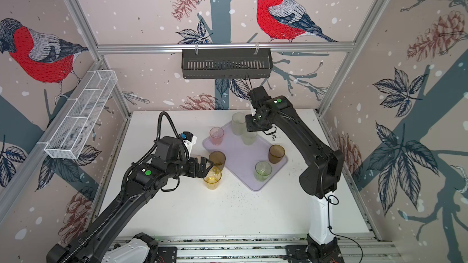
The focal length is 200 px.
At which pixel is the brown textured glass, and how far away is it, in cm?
(276, 152), 99.6 cm
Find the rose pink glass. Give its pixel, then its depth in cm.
(216, 134), 108.2 cm
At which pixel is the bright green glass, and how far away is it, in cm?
(263, 170), 96.3 cm
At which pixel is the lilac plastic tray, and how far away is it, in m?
(241, 156), 1.005 m
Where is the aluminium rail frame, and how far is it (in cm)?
(360, 252), 69.2 cm
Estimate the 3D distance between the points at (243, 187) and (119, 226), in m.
0.589
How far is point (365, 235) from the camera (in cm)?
81.9
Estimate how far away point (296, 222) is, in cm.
83.6
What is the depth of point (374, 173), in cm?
84.9
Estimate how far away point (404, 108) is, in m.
0.699
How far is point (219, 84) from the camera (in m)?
1.135
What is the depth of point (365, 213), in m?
0.897
